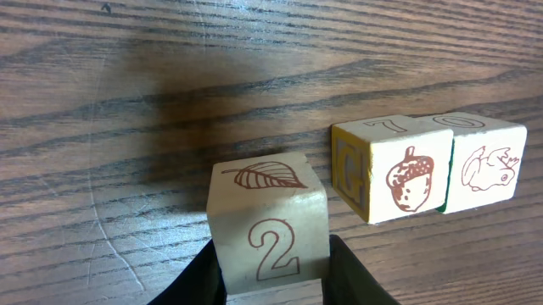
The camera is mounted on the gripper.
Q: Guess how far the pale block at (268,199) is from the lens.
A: From the lens, the pale block at (268,199) is about 0.073 metres away.
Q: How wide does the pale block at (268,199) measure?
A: The physical width of the pale block at (268,199) comes out to 0.032 metres.
